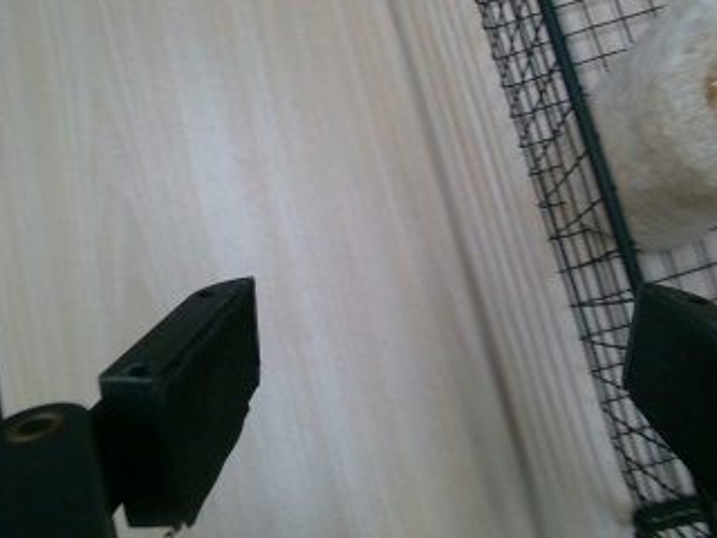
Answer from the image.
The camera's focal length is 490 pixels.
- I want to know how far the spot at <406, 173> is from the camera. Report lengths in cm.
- Approximately 20.1 centimetres
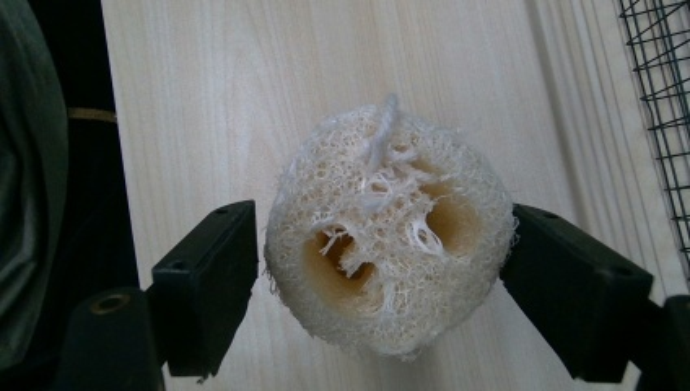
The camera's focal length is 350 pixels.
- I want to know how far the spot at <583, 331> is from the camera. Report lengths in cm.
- Approximately 6.7 centimetres
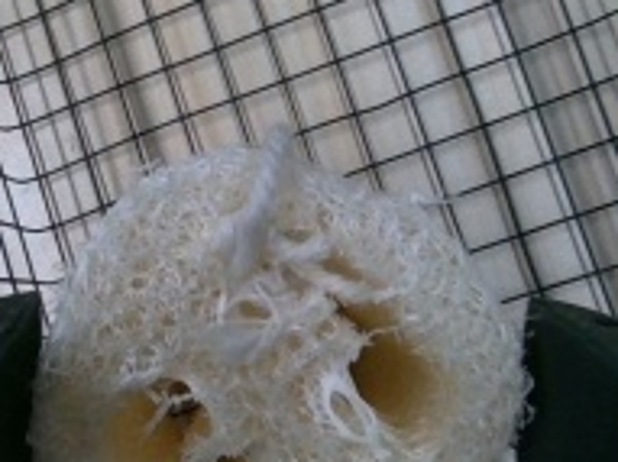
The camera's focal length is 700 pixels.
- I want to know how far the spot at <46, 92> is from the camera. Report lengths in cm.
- Approximately 17.2 centimetres
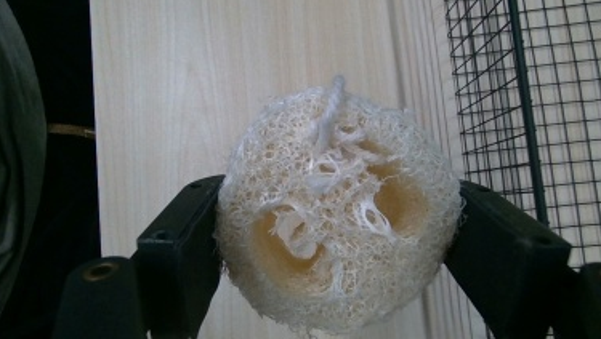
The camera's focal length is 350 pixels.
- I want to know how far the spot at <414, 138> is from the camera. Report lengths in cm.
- Approximately 6.9 centimetres
